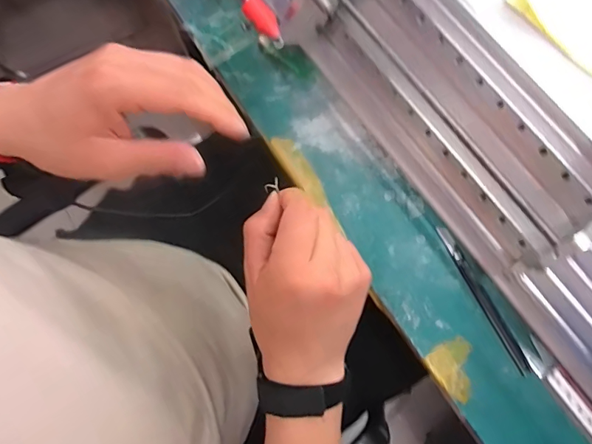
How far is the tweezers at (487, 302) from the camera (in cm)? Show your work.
Edge pixels: (439, 226), (527, 373)
True span across the line of sight ≈ 16.7 cm
Span in pixels = √((527 − 439)² + (373 − 226)²) = 171 px
Focal length ≈ 450 px
Distance = focal length × true span ÷ span in pixels = 450 × 16.7 ÷ 171 = 43.9 cm
